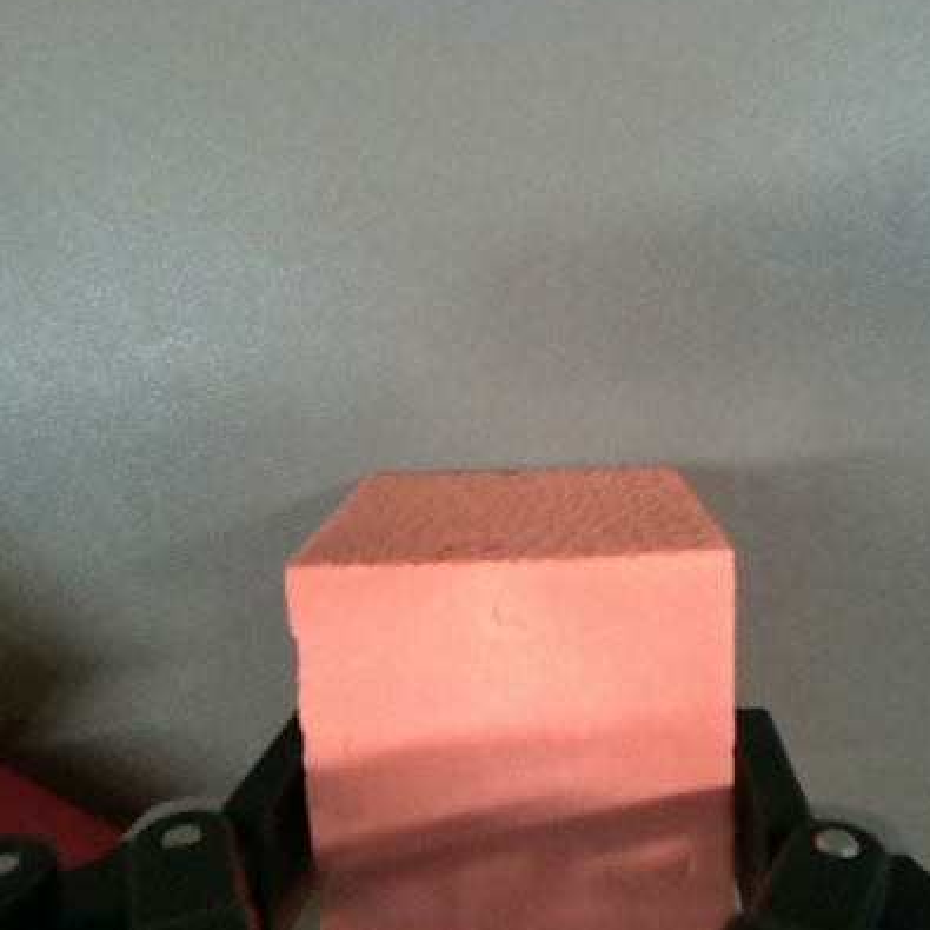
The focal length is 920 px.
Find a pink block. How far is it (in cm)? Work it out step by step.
Pixel: (519, 636)
Opposite edges: (306, 734), (733, 707)
Apparent size = sqrt((733 - 306)^2 + (734 - 707)^2) = 428 px
True size: about 5.7 cm
Depth = focal length * true size / apparent size = 920 * 5.7 / 428 = 12.3 cm
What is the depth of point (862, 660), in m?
0.186
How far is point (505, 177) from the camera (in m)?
0.169
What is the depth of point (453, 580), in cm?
11.6
